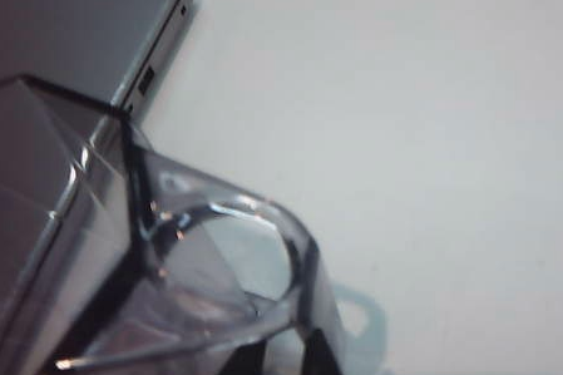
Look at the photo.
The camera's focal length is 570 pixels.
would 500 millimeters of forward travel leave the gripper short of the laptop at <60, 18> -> No.
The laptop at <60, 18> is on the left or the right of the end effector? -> left
